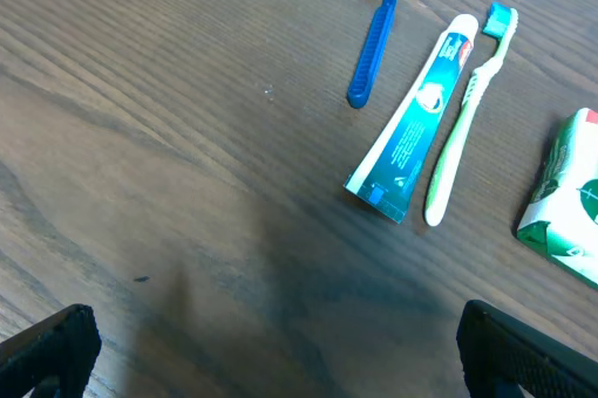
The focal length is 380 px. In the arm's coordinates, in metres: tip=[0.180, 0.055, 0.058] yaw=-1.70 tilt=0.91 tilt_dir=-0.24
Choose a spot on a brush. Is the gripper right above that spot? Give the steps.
Brush: at (502, 22)
Where the gripper would land: (241, 341)
Gap right in the image ≈ 0.166 m
Gap up in the image ≈ 0.200 m
Image right, in the arm's axes = (cos(yaw), sin(yaw)) = (cos(-1.70), sin(-1.70)) = (-0.129, -0.992)
Image up, in the arm's axes = (-sin(yaw), cos(yaw)) = (0.992, -0.129)
Move = gap right × image right + gap up × image up = 0.166 × (-0.129, -0.992) + 0.200 × (0.992, -0.129) = (0.177, -0.190) m
New position = tip + move = (0.180, 0.055) + (0.177, -0.190) = (0.357, -0.135) m
Length of the move = √(0.177² + (-0.190)²) = 0.260 m
Lined up (within 0.02 m)? 0.260 ≥ 0.02, so no
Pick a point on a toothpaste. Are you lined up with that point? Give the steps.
Toothpaste: at (381, 182)
Where the gripper would land: (241, 341)
Gap right in the image ≈ 0.066 m
Gap up in the image ≈ 0.074 m
Image right, in the arm's axes = (cos(yaw), sin(yaw)) = (cos(-1.70), sin(-1.70)) = (-0.129, -0.992)
Image up, in the arm's axes = (-sin(yaw), cos(yaw)) = (0.992, -0.129)
Move = gap right × image right + gap up × image up = 0.066 × (-0.129, -0.992) + 0.074 × (0.992, -0.129) = (0.065, -0.075) m
New position = tip + move = (0.180, 0.055) + (0.065, -0.075) = (0.245, -0.020) m
Length of the move = √(0.065² + (-0.075)²) = 0.099 m
Lined up (within 0.02 m)? 0.099 ≥ 0.02, so no
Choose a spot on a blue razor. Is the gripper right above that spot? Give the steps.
Blue razor: at (368, 63)
Where the gripper would land: (241, 341)
Gap right in the image ≈ 0.069 m
Gap up in the image ≈ 0.154 m
Image right, in the arm's axes = (cos(yaw), sin(yaw)) = (cos(-1.70), sin(-1.70)) = (-0.129, -0.992)
Image up, in the arm's axes = (-sin(yaw), cos(yaw)) = (0.992, -0.129)
Move = gap right × image right + gap up × image up = 0.069 × (-0.129, -0.992) + 0.154 × (0.992, -0.129) = (0.144, -0.088) m
New position = tip + move = (0.180, 0.055) + (0.144, -0.088) = (0.324, -0.033) m
Length of the move = √(0.144² + (-0.088)²) = 0.169 m
Lined up (within 0.02 m)? 0.169 ≥ 0.02, so no
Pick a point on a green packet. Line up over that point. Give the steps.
Green packet: at (579, 226)
Where the gripper would land: (241, 341)
Gap right in the image ≈ 0.152 m
Gap up in the image ≈ 0.050 m
Image right, in the arm's axes = (cos(yaw), sin(yaw)) = (cos(-1.70), sin(-1.70)) = (-0.129, -0.992)
Image up, in the arm's axes = (-sin(yaw), cos(yaw)) = (0.992, -0.129)
Move = gap right × image right + gap up × image up = 0.152 × (-0.129, -0.992) + 0.050 × (0.992, -0.129) = (0.030, -0.157) m
New position = tip + move = (0.180, 0.055) + (0.030, -0.157) = (0.210, -0.102) m
Length of the move = √(0.030² + (-0.157)²) = 0.160 m
Lined up already (within 0.02 m)? 0.160 ≥ 0.02, so no
